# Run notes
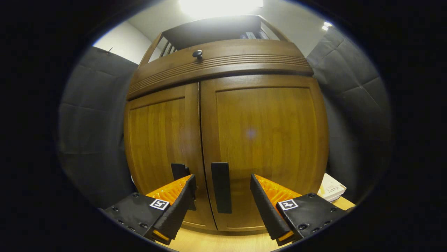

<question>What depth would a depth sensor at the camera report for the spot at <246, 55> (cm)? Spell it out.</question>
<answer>Twenty-one centimetres</answer>
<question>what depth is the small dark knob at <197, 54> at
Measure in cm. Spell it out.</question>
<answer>Twenty-one centimetres</answer>
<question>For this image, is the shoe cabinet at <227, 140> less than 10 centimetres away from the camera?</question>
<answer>No</answer>
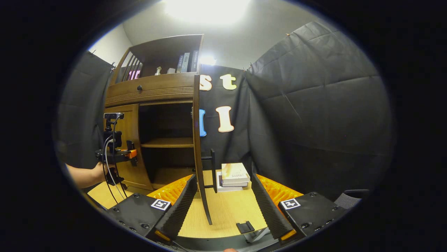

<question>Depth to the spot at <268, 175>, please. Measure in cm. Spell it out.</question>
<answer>Ninety-two centimetres</answer>
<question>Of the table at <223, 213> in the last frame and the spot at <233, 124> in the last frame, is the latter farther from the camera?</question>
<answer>Yes</answer>
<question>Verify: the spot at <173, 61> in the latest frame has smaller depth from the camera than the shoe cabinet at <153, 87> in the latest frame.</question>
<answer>No</answer>
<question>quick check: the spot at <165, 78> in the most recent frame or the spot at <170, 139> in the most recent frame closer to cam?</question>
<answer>The spot at <165, 78> in the most recent frame</answer>
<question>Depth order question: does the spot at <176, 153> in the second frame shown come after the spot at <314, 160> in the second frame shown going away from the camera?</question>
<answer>Yes</answer>
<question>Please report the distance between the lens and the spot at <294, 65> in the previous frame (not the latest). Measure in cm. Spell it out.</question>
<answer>Nineteen centimetres</answer>
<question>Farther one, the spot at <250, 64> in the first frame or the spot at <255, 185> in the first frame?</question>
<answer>The spot at <250, 64> in the first frame</answer>
